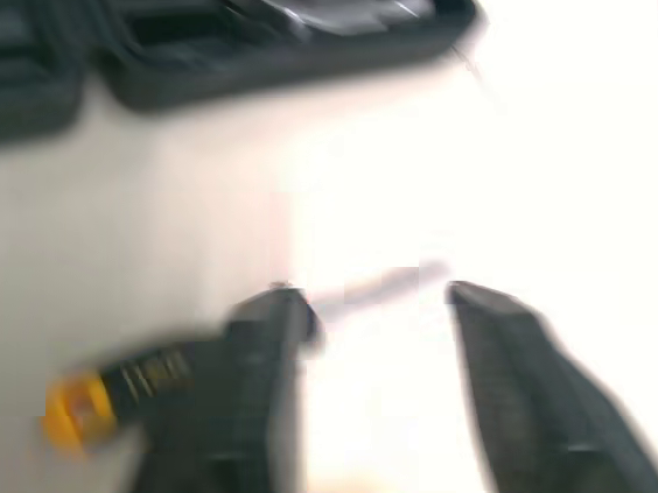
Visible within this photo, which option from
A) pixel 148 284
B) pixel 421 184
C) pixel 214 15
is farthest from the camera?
pixel 421 184

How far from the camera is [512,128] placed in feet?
0.87

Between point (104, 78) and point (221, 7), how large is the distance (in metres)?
0.06

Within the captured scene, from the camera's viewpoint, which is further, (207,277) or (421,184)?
(421,184)

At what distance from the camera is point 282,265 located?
0.592 feet

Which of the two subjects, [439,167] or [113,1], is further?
[439,167]

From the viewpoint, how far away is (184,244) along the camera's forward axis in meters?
0.17

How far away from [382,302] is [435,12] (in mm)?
160

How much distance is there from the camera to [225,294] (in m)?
0.17

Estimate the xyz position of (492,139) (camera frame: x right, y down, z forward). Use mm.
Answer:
(93, -61, 256)

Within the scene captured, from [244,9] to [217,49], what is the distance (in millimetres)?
26

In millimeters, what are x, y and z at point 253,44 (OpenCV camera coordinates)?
(-32, -86, 194)

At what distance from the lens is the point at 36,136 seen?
0.16 m

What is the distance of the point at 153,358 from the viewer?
0.14 meters

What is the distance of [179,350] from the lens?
0.479ft

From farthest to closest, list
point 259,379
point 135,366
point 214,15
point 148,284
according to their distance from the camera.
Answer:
point 214,15 > point 148,284 > point 135,366 > point 259,379

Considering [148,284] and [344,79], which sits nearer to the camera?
[148,284]

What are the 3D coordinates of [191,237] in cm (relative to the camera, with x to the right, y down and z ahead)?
(-5.2, -0.4, 17.3)

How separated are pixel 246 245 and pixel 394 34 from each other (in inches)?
5.09

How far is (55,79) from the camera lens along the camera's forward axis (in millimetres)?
149

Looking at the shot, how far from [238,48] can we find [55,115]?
3.00 inches

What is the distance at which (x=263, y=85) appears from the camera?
20.1 centimetres

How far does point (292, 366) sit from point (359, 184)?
14.8cm
